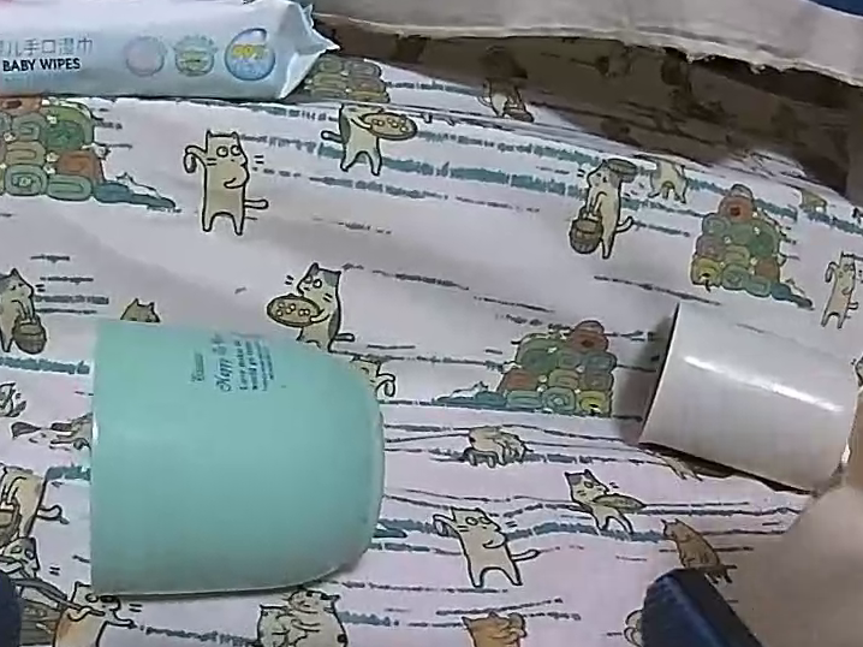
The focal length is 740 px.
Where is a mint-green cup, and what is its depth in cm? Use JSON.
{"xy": [239, 451], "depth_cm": 21.1}
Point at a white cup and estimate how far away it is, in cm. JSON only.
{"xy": [753, 402], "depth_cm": 33.5}
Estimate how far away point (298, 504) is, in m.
0.22
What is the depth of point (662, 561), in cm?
29.1
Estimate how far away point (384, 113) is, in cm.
35.9
